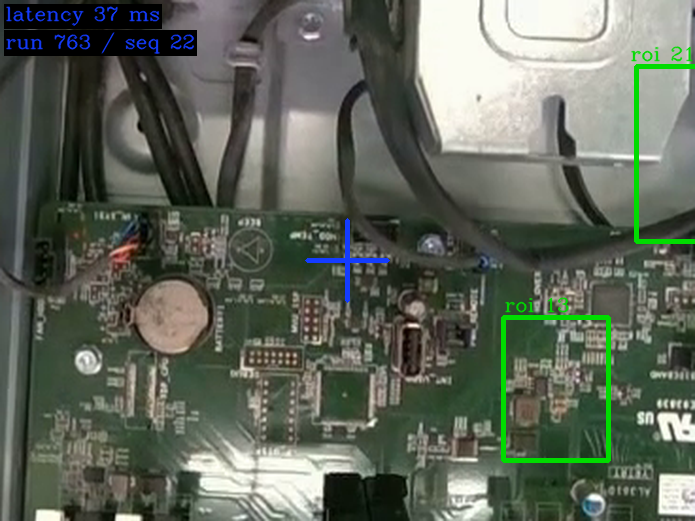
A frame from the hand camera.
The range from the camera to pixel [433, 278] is 21.3 cm.
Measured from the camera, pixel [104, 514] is 20.0 cm away.
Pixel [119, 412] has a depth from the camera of 21.1 cm.
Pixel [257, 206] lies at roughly 22.5 cm from the camera.
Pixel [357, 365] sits 21.3 cm from the camera.
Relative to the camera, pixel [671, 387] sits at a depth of 21.7 cm.
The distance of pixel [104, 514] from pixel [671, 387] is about 16.0 cm.
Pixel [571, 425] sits 21.6 cm from the camera.
